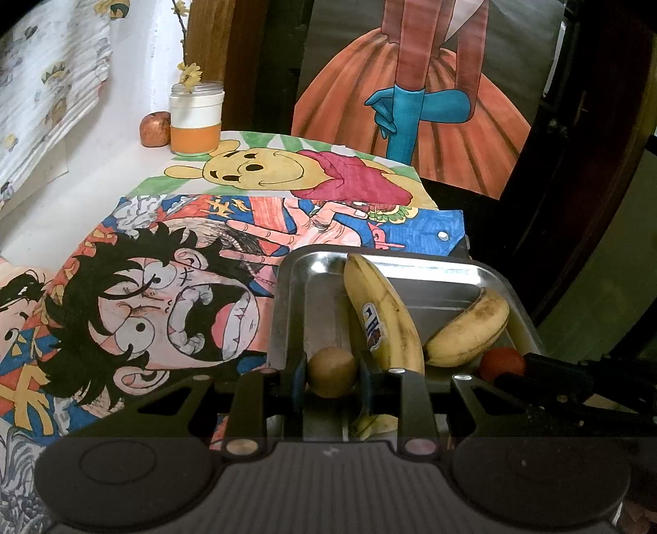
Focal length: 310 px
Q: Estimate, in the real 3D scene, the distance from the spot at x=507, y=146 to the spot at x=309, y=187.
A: 61.8 cm.
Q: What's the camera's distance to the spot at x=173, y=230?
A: 25.0 cm.
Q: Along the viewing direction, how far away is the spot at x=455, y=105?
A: 58.6 cm.
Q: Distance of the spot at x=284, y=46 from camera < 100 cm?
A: Yep.
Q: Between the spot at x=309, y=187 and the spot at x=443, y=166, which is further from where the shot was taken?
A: The spot at x=443, y=166.
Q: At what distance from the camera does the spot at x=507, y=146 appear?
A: 63.8 cm.
